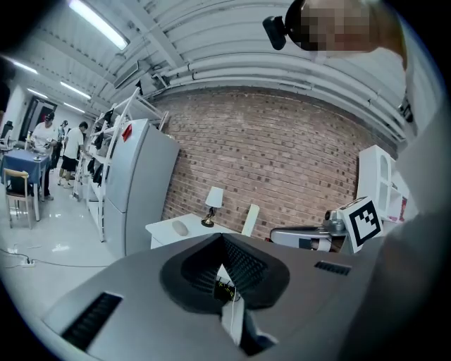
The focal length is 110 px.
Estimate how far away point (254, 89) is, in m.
1.150
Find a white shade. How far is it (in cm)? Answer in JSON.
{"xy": [215, 196], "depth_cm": 96.7}
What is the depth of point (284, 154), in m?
0.992
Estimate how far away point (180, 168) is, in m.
1.295
